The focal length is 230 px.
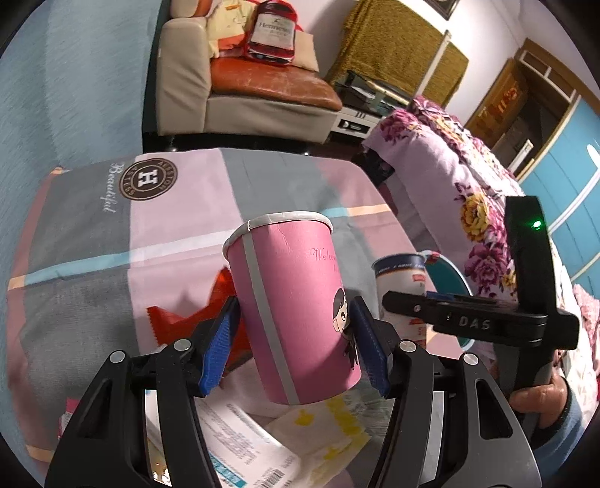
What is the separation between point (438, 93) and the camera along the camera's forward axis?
1429 millimetres

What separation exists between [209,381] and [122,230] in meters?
0.220

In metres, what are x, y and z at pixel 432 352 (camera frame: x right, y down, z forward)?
(0.184, 0.143, 0.241)

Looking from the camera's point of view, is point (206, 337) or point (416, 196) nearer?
point (206, 337)

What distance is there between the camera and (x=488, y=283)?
41.1cm

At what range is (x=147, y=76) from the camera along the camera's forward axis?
589mm

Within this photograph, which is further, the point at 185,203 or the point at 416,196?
the point at 416,196

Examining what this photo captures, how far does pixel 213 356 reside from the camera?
0.074 m

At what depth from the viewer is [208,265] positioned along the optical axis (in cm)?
21.9

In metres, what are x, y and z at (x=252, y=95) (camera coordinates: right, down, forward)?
(-0.176, -0.635, 0.830)

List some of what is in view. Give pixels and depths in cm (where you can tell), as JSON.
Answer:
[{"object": "yoghurt cup", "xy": [403, 285], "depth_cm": 18.9}, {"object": "yellow-stained napkin", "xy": [323, 432], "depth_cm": 15.8}, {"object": "red wrapper", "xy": [195, 312]}, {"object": "patchwork table", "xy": [94, 263]}, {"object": "pink paper cup", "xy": [296, 319], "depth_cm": 9.2}]

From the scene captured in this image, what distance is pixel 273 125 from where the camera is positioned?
3.238 feet

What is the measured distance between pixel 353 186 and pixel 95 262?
0.386 m

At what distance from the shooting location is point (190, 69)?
638mm

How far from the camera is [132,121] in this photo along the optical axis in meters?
0.538

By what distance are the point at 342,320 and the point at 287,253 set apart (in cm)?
3.9

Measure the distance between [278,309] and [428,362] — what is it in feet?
0.205

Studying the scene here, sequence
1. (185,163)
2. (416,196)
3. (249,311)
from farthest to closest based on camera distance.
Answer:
(416,196)
(185,163)
(249,311)
